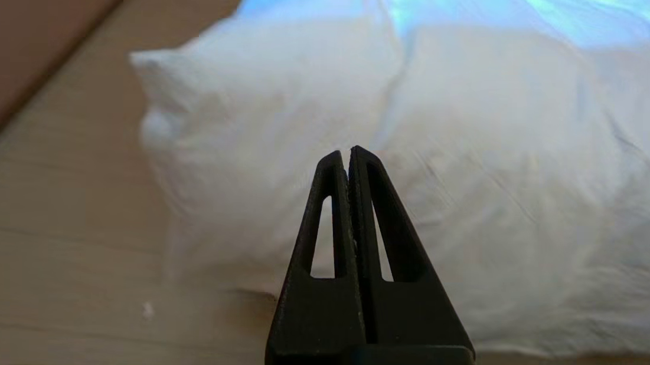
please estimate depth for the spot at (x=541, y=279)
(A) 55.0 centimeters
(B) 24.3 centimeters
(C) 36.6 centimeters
A
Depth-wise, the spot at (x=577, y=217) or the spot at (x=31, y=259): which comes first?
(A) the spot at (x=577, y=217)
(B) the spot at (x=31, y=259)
A
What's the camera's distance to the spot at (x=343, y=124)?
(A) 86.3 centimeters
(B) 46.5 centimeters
B
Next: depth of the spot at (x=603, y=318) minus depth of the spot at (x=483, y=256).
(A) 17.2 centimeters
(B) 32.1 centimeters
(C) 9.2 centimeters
C
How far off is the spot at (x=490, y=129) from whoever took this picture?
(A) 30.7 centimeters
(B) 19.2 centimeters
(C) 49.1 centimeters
C
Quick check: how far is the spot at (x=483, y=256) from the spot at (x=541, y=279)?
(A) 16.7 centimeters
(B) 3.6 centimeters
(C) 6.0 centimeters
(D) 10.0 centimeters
D
